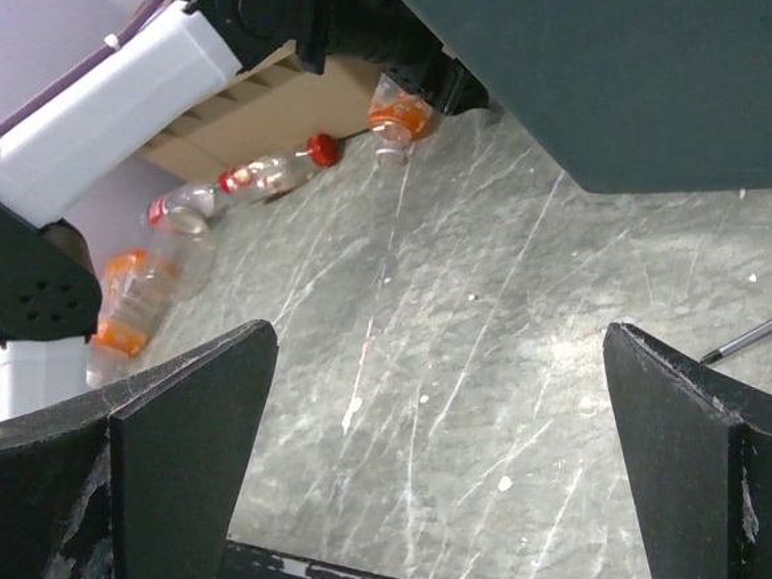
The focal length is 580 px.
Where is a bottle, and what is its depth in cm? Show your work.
Position in the image: (402, 113)
Opposite edges: (369, 112), (414, 140)
Apparent size = √((414 - 369)² + (140 - 112)²) = 53 px
Real size ≈ 6.1 cm
Depth = focal length × real size / apparent size = 580 × 6.1 / 53 = 66.8 cm
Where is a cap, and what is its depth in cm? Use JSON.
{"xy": [320, 144], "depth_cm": 71.7}
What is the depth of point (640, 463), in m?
0.120
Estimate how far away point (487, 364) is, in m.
0.462
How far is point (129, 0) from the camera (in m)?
0.921
